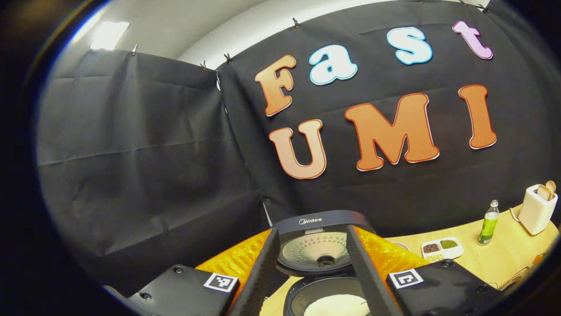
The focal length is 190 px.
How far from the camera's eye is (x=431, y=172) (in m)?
0.54

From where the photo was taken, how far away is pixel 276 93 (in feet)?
3.08

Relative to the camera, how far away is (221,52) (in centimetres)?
126.3

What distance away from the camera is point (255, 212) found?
1082 millimetres

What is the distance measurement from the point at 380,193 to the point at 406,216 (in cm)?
17.8

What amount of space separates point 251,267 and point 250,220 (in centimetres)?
98.8

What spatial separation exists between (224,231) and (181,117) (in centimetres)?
70.5

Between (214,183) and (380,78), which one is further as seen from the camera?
(214,183)

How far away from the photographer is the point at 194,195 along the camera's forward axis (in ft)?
2.55

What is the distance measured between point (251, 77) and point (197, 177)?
739mm

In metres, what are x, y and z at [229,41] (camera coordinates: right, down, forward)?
(-0.488, -1.105, 1.214)

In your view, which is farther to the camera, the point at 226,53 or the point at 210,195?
the point at 226,53

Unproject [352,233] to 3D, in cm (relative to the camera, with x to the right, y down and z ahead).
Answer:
(5.8, 7.3, 13.2)

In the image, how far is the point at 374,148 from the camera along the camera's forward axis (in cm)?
65.8

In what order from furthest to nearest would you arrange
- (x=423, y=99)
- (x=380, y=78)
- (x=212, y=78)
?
1. (x=212, y=78)
2. (x=380, y=78)
3. (x=423, y=99)

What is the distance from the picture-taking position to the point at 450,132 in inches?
18.92

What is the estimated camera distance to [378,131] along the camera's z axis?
638mm

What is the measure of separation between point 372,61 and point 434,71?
289 millimetres

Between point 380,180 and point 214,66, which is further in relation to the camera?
point 214,66

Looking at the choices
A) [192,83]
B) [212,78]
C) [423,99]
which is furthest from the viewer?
[212,78]

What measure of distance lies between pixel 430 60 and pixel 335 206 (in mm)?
889

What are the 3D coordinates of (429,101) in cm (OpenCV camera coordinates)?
(58.3, -25.5, 50.9)

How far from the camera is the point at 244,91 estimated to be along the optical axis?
109.4cm
